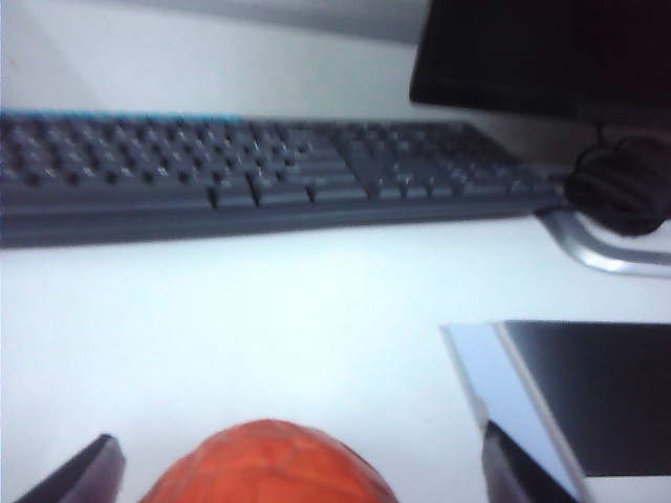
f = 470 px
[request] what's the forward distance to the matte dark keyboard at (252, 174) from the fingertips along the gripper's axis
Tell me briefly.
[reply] Looks like 214 mm.
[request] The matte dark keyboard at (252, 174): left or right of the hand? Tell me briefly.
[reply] From what I can see, left.
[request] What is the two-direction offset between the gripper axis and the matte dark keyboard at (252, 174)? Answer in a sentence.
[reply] Move the gripper 50 mm to the left and 20 mm down.
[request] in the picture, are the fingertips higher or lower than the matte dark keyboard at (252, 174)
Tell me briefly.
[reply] The fingertips are lower in the picture.
